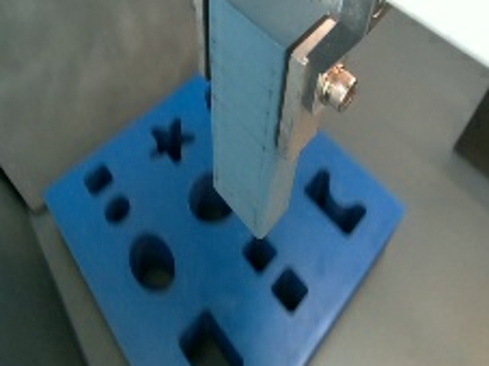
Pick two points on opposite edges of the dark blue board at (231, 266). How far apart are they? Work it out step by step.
Real size ≈ 22.6 cm
Endpoints: (107, 143), (313, 348)
Size in the image = √((313 − 107)² + (348 − 143)²) = 291 px
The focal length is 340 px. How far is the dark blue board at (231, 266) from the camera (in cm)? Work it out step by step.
Depth = focal length × real size ÷ size in the image = 340 × 22.6 ÷ 291 = 26.4 cm
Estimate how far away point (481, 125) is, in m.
0.356
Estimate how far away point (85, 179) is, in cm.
30.5
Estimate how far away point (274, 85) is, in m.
0.119
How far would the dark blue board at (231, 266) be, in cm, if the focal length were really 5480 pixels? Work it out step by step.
Depth = focal length × real size ÷ size in the image = 5480 × 22.6 ÷ 291 = 425.6 cm
